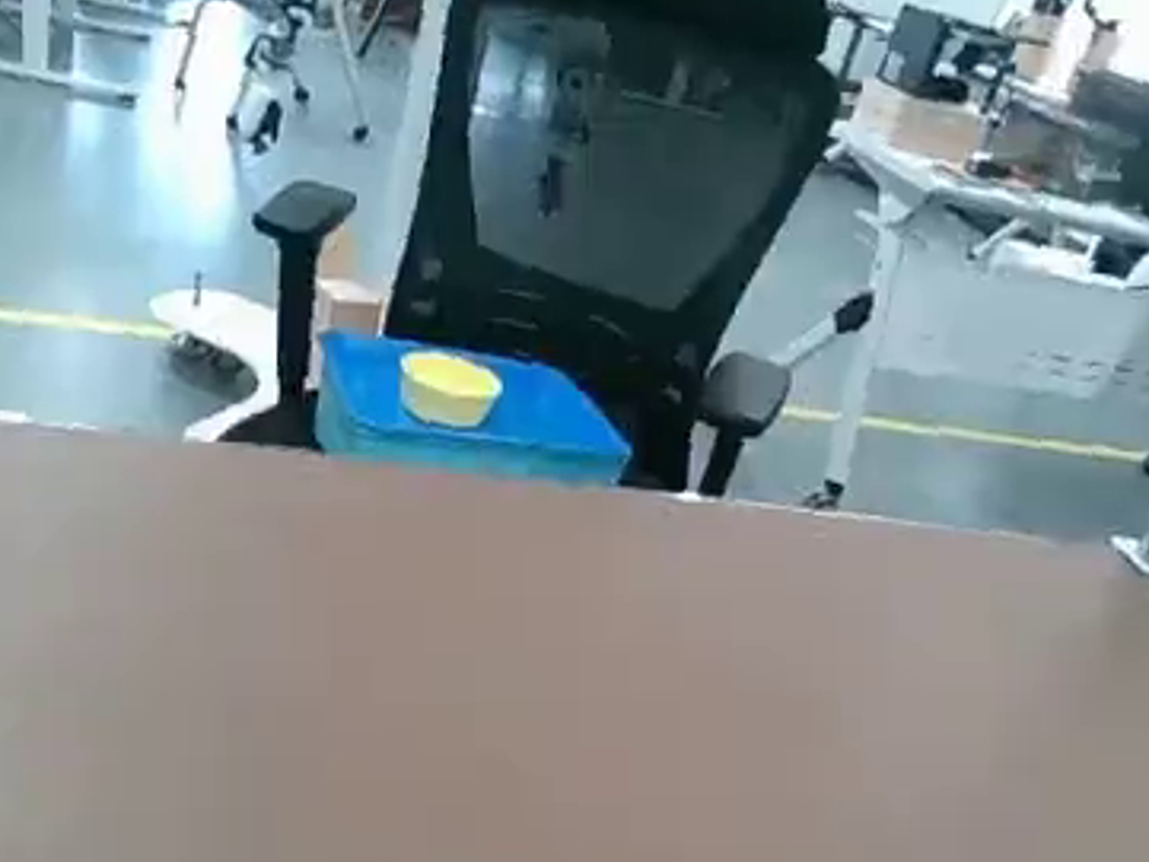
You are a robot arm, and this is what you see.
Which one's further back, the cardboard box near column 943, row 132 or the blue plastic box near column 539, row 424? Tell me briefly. The cardboard box, it's more distant.
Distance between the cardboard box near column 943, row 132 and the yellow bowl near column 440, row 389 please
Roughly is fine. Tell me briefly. 152 cm
